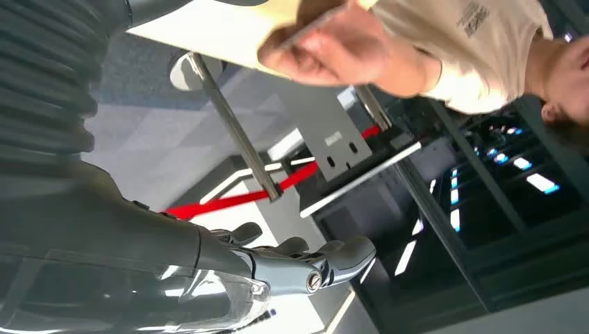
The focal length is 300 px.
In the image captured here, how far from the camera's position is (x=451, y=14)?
599 mm

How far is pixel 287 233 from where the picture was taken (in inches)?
123.44

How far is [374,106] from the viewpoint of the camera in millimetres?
1420

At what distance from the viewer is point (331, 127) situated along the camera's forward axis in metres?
1.15

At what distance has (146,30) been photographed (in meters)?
0.38

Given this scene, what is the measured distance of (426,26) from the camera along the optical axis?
0.61 metres

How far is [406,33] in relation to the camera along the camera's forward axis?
2.030 ft

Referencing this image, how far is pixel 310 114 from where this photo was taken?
1183 mm

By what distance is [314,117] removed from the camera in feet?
3.86
